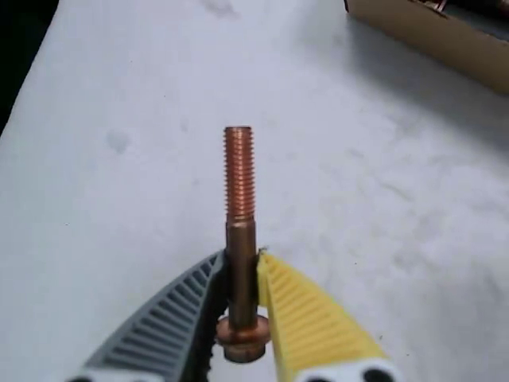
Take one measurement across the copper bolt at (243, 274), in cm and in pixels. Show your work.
True size ~ 7.5 cm
Opposite edges: (243, 126), (243, 362)
Size in the image = 362 - 126 = 236 px
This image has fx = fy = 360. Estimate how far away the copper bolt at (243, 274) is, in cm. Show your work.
Depth = focal length * true size / size in the image = 360 * 7.5 / 236 = 11.4 cm
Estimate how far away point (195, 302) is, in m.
0.099
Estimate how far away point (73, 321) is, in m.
0.264
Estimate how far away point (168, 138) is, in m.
0.240
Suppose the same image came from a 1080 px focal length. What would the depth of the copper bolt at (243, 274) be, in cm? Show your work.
Depth = focal length * true size / size in the image = 1080 * 7.5 / 236 = 34.3 cm
